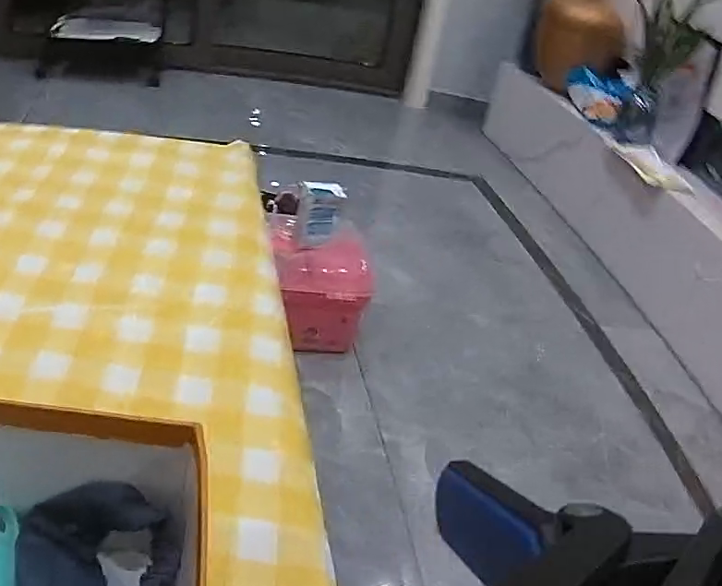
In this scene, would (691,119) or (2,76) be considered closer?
(691,119)

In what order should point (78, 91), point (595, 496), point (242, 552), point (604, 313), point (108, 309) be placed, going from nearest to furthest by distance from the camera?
point (242, 552) < point (108, 309) < point (595, 496) < point (604, 313) < point (78, 91)

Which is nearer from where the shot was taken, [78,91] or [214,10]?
[78,91]

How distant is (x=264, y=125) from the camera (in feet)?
7.067

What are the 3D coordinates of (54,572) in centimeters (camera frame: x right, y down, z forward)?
(-15.0, 14.4, 30.6)

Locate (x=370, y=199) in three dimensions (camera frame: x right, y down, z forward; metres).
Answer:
(0.029, -0.248, 1.844)

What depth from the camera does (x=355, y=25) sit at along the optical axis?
264.1 cm

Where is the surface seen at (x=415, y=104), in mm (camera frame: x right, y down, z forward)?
(235, -741, 2683)

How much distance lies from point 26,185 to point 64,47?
1.787 m

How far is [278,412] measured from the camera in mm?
499

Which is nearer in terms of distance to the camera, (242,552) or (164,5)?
(242,552)

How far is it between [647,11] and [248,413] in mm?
2017

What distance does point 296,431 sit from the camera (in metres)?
0.488

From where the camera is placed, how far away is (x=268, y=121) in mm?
2184

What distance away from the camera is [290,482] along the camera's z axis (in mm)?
447

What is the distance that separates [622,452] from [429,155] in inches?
51.63

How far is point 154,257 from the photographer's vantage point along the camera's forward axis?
62.4 centimetres

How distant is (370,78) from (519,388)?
1754 mm

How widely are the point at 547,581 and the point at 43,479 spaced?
30.1cm

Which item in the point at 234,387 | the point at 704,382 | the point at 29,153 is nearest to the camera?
the point at 234,387

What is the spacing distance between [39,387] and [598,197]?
1749 millimetres

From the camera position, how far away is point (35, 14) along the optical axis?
2.238 metres

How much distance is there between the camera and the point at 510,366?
1351mm
